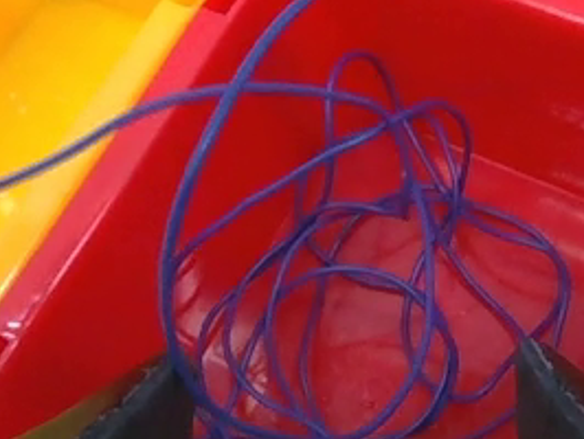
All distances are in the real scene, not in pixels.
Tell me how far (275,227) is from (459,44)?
0.077m

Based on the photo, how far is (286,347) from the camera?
24.1 centimetres

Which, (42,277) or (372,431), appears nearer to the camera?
(42,277)

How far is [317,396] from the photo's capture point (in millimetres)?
234

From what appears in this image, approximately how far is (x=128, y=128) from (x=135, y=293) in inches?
1.50

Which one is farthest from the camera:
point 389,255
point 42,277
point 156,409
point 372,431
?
point 389,255

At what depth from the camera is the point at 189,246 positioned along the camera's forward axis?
22.0cm

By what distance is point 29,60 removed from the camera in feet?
1.002

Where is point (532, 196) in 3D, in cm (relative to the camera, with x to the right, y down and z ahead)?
(6.8, -0.6, 24.1)

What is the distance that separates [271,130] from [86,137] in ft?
0.180

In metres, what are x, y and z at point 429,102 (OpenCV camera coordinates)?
(0.038, -0.032, 0.235)

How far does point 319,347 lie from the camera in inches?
9.41

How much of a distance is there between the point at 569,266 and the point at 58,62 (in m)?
0.181

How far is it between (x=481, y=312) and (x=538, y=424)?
10.7 cm

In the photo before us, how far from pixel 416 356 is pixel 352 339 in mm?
19

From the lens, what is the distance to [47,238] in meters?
0.184

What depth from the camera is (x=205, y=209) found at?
222mm

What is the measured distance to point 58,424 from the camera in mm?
110

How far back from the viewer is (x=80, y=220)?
18.4 cm

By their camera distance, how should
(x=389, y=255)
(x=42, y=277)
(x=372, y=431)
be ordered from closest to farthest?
(x=42, y=277) → (x=372, y=431) → (x=389, y=255)

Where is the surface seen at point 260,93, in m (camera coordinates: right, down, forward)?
(-0.007, -0.031, 0.217)

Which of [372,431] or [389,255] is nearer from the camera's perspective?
[372,431]
